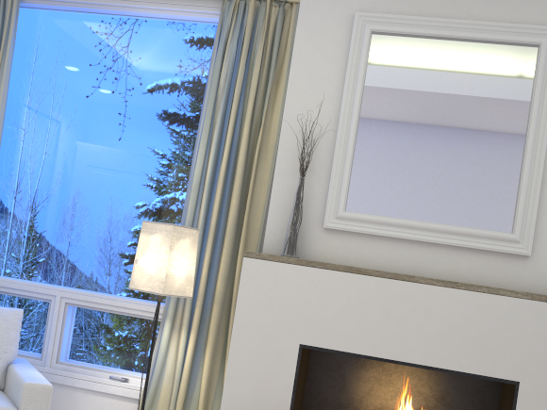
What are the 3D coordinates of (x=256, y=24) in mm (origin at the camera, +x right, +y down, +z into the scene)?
(-84, -879, 4113)

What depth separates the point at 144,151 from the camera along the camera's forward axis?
4.27m

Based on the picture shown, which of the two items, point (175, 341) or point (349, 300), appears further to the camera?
point (175, 341)

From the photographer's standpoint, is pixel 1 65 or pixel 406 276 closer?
pixel 406 276

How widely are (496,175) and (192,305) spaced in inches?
59.6

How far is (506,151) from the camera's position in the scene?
354 cm

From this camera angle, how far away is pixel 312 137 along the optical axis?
3676 millimetres

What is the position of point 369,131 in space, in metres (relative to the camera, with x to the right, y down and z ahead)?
(0.40, -0.31, 3.63)

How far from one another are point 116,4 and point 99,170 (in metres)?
0.85

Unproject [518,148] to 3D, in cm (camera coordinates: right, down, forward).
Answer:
(100, -23, 354)

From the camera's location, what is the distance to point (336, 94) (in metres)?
3.68

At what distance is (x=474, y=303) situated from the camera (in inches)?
134

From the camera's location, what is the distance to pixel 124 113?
4.30 metres

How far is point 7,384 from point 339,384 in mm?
1532

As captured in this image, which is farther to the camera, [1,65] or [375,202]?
[1,65]

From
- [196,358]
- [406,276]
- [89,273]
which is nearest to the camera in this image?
[406,276]

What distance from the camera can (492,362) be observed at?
11.1ft

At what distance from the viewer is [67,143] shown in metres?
4.33

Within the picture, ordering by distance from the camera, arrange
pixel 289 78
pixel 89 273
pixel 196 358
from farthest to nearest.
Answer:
pixel 89 273 → pixel 196 358 → pixel 289 78

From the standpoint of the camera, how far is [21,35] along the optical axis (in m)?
4.44

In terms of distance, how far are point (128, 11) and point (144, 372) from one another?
6.07ft

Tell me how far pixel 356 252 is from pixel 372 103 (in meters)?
0.64

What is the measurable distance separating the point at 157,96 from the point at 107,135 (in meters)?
0.33
